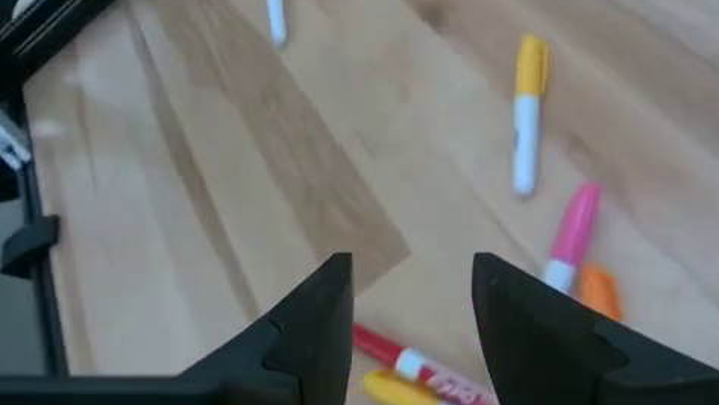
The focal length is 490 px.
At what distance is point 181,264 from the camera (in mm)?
318

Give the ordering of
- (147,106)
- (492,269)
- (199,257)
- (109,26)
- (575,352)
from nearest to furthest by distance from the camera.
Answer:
(575,352) → (492,269) → (199,257) → (147,106) → (109,26)

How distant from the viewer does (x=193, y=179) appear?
1.120 ft

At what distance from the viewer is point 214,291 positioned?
29.8 centimetres

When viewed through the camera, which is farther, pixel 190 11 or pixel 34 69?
pixel 34 69

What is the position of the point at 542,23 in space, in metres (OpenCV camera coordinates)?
(0.101, -0.099, 0.266)

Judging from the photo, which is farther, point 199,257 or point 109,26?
point 109,26

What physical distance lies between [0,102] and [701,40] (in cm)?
58.2

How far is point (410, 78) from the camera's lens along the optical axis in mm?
292

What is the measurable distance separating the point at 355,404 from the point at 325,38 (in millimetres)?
231

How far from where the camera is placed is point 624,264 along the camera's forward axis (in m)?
0.209

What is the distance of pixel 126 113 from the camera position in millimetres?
402

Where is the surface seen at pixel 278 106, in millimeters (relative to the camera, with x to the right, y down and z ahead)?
(-55, -64, 330)

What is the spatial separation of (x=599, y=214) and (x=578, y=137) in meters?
0.040

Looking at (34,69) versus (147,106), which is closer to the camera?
(147,106)

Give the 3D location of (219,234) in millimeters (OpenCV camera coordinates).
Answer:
(-89, 20, 313)

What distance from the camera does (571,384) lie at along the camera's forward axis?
65 millimetres

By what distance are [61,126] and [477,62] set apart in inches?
14.58

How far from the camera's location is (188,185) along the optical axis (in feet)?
1.116

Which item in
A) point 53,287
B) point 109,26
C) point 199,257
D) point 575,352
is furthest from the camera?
point 109,26

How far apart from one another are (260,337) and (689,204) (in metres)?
0.208

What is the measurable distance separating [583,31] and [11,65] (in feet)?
1.707

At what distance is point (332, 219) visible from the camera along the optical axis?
0.281 metres
